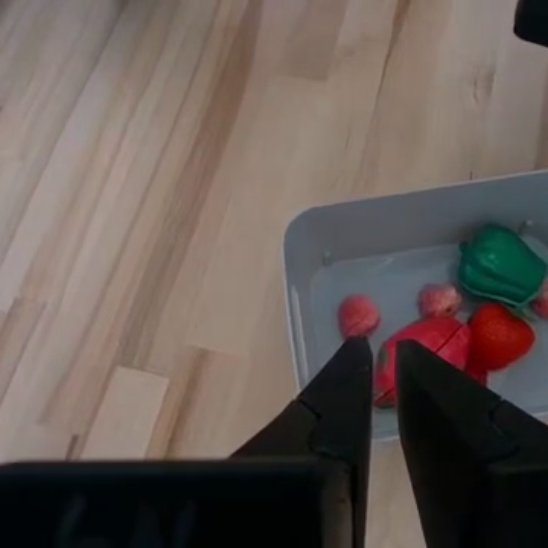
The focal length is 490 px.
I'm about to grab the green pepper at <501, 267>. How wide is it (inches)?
approximately 2.2 inches

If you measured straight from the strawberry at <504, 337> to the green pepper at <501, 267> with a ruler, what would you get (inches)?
approximately 1.8 inches

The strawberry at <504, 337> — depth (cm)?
approximately 30.6 centimeters

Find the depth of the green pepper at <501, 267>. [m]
approximately 0.318 meters

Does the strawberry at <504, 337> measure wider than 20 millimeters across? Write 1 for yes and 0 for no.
1

